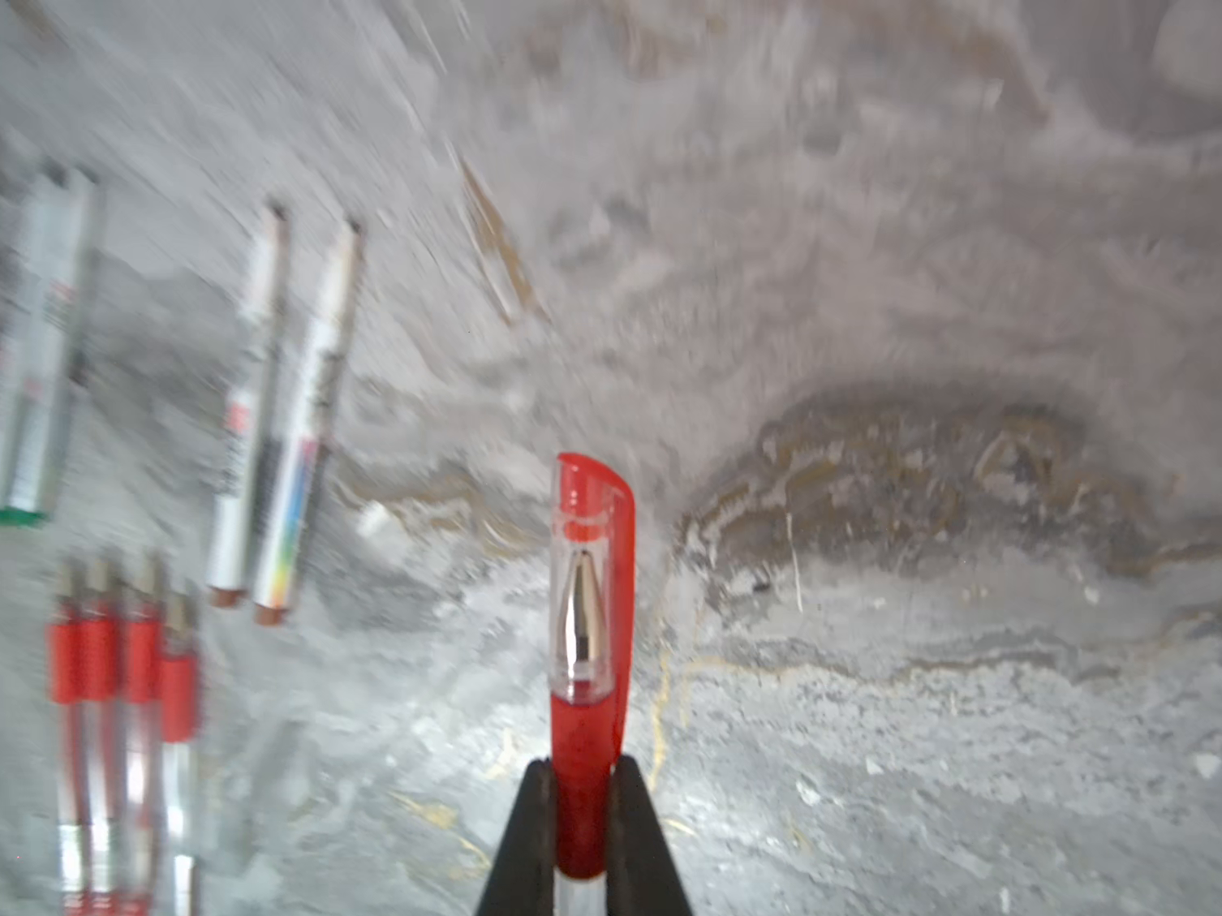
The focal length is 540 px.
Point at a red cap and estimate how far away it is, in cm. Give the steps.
Pixel: (178, 667)
Edges: (178, 655), (178, 741)
Apparent size = 741 − 655 = 86 px
Actual size ≈ 3.3 cm
Distance from the camera = focal length × actual size / apparent size = 540 × 3.3 / 86 = 20.7 cm
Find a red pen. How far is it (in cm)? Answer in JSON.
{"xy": [65, 617], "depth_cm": 22.8}
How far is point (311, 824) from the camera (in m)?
0.202
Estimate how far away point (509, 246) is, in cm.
17.9
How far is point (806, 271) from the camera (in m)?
0.158
